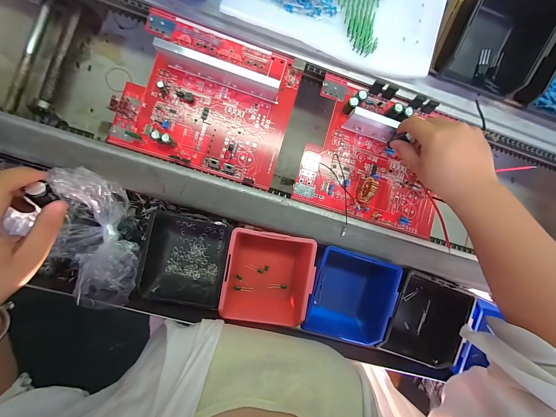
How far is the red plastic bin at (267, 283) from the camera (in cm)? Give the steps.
Endpoints: (276, 233), (261, 323)
Actual span ≈ 13.6 cm
Span in pixels = √((276 - 261)² + (323 - 233)²) = 91 px
Focal length ≈ 240 px
Distance from the camera = focal length × actual span / span in pixels = 240 × 13.6 / 91 = 35.9 cm
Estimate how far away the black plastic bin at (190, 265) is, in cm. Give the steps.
Endpoints: (191, 217), (175, 303)
Actual span ≈ 12.6 cm
Span in pixels = √((191 - 175)² + (303 - 217)²) = 87 px
Distance from the camera = focal length × actual span / span in pixels = 240 × 12.6 / 87 = 34.8 cm
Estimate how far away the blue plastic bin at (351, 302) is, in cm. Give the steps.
Endpoints: (365, 255), (341, 339)
Actual span ≈ 13.5 cm
Span in pixels = √((365 - 341)² + (339 - 255)²) = 87 px
Distance from the camera = focal length × actual span / span in pixels = 240 × 13.5 / 87 = 37.2 cm
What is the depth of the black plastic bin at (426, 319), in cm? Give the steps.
Endpoints: (444, 280), (415, 361)
Actual span ≈ 13.6 cm
Span in pixels = √((444 - 415)² + (361 - 280)²) = 86 px
Distance from the camera = focal length × actual span / span in pixels = 240 × 13.6 / 86 = 38.0 cm
